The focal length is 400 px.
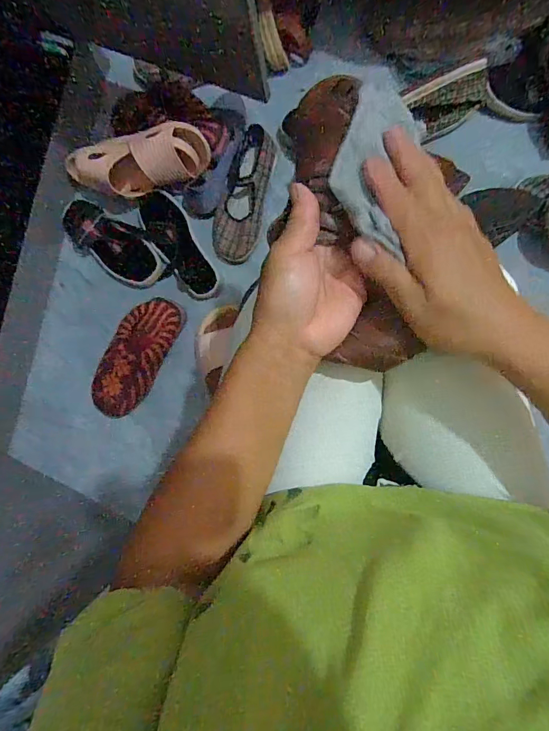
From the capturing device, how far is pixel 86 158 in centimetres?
73.7

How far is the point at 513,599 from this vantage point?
7.77 inches

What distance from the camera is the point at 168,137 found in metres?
0.662

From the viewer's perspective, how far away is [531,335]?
239mm

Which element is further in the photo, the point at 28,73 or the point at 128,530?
the point at 28,73

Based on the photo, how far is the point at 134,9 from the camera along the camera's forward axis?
70.6 cm

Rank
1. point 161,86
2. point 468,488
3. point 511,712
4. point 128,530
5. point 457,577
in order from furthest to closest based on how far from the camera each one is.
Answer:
point 161,86, point 128,530, point 468,488, point 457,577, point 511,712

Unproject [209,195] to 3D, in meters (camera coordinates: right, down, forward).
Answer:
(-0.121, -0.318, 0.747)

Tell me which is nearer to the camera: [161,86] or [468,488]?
[468,488]

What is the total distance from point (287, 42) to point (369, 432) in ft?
2.457

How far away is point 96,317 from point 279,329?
68.6cm

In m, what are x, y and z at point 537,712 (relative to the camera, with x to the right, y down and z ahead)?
(0.105, 0.139, 0.160)

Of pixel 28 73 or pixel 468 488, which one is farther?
pixel 28 73

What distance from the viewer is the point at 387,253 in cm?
25.4

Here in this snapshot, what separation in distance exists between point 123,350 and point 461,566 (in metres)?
0.620

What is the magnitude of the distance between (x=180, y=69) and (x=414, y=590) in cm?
88.9

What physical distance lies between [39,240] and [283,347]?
70.9 cm

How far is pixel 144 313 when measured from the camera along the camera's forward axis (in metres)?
0.721

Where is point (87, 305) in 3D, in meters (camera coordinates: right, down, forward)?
(-0.386, -0.125, 0.827)

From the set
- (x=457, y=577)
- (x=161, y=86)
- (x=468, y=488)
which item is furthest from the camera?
(x=161, y=86)

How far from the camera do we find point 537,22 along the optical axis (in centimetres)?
59.4

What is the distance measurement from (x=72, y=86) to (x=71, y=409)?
0.629 m

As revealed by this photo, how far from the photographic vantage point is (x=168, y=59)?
2.417ft
